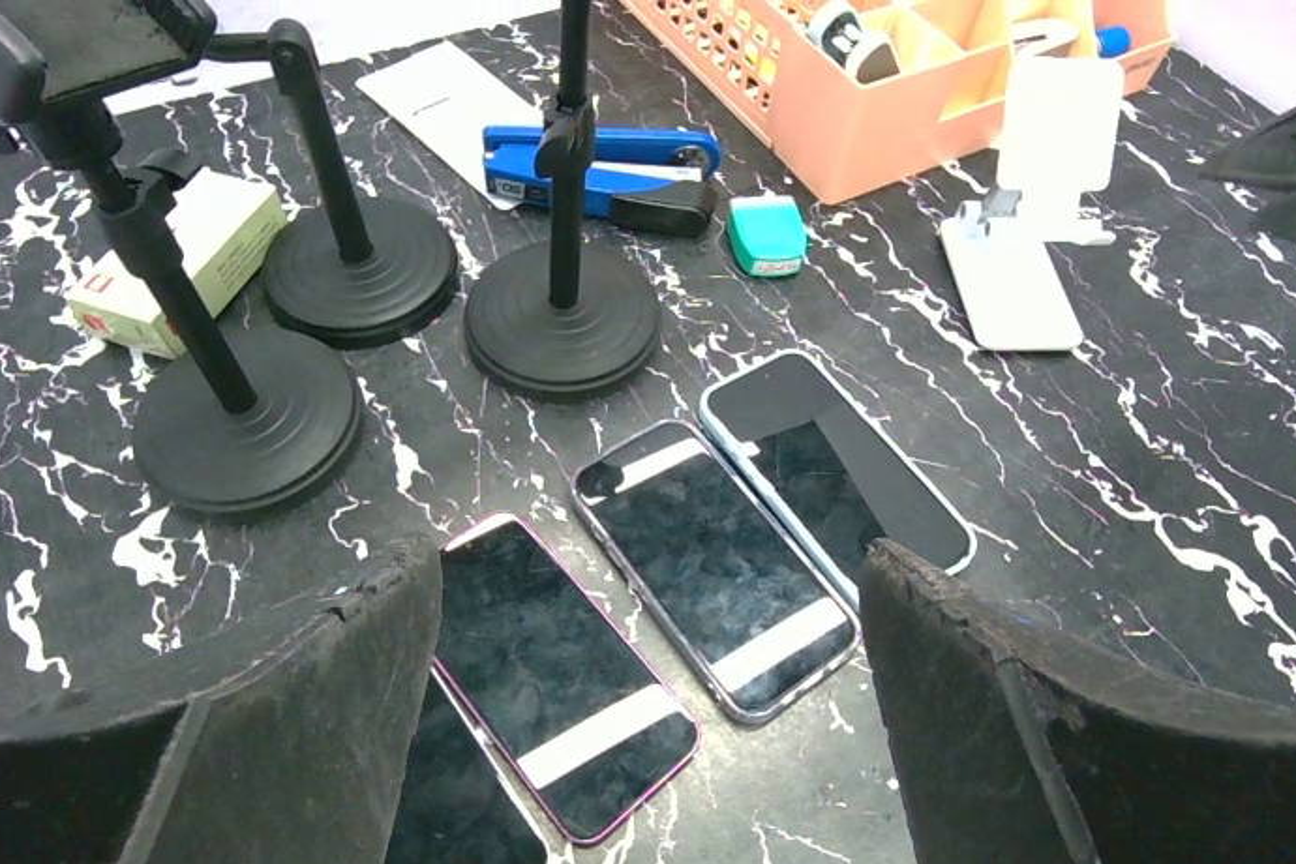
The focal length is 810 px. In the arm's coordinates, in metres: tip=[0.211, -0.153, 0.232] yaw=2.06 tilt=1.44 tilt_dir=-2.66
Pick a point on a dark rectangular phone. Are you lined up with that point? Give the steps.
Dark rectangular phone: at (843, 488)
Going straight down, the gripper lands at: (613, 783)
Gap right in the image: about 0.110 m
Gap up in the image: about 0.143 m
Image right, in the arm's axes = (cos(yaw), sin(yaw)) = (cos(2.06), sin(2.06)) = (-0.470, 0.883)
Image up, in the arm's axes = (-sin(yaw), cos(yaw)) = (-0.883, -0.470)
Move = gap right * image right + gap up * image up = 0.110 * (-0.470, 0.883) + 0.143 * (-0.883, -0.470) = (-0.178, 0.030) m
New position = tip + move = (0.211, -0.153) + (-0.178, 0.030) = (0.033, -0.123) m
Distance to move = sqrt((-0.178)^2 + 0.030^2) = 0.181 m
Lined up (within 0.02 m)? 0.181 >= 0.02, so no
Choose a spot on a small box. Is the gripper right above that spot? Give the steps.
Small box: at (226, 220)
Going straight down, the gripper lands at: (613, 783)
Gap right in the image: about -0.228 m
Gap up in the image: about 0.287 m
Image right, in the arm's axes = (cos(yaw), sin(yaw)) = (cos(2.06), sin(2.06)) = (-0.470, 0.883)
Image up, in the arm's axes = (-sin(yaw), cos(yaw)) = (-0.883, -0.470)
Move = gap right * image right + gap up * image up = -0.228 * (-0.470, 0.883) + 0.287 * (-0.883, -0.470) = (-0.146, -0.336) m
New position = tip + move = (0.211, -0.153) + (-0.146, -0.336) = (0.065, -0.489) m
Distance to move = sqrt((-0.146)^2 + (-0.336)^2) = 0.366 m
Lined up (within 0.02 m)? 0.366 >= 0.02, so no
